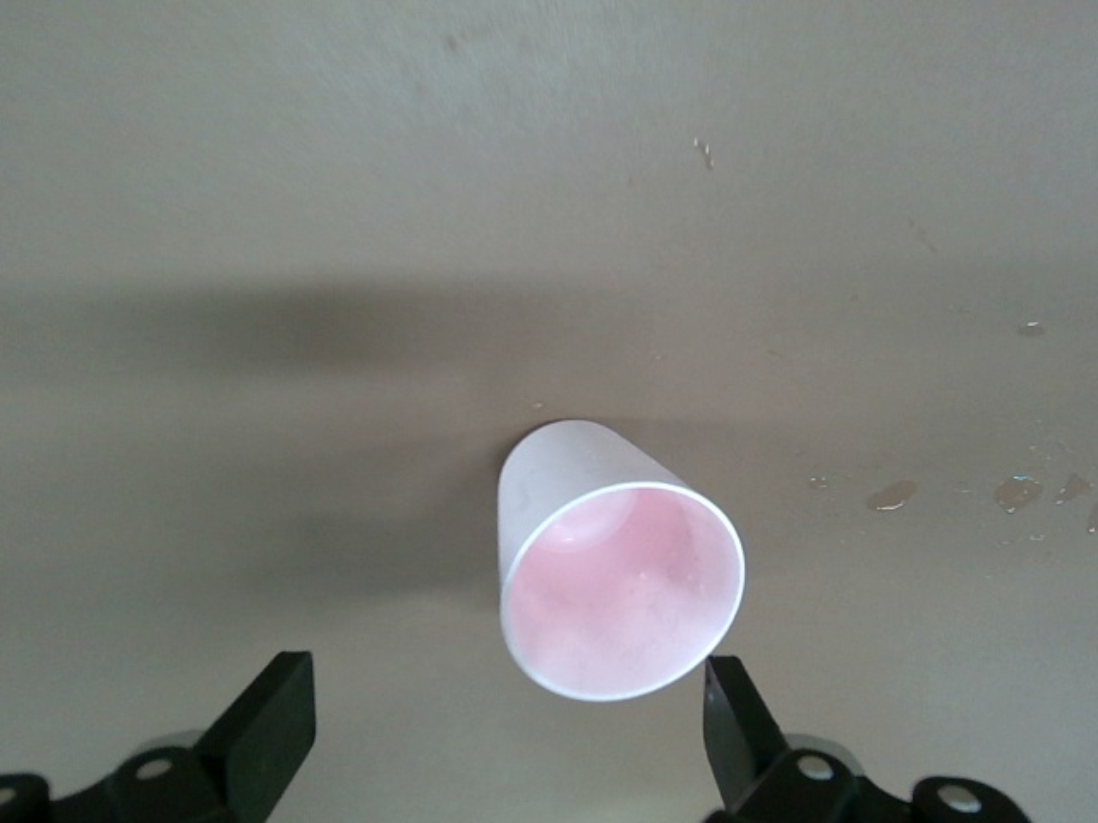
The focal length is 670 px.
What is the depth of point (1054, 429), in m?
0.319
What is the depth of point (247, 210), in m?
0.211
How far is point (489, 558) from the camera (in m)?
0.275
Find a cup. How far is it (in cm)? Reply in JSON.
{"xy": [623, 570], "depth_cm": 25.5}
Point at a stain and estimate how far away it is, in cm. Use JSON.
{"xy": [889, 498], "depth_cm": 31.1}
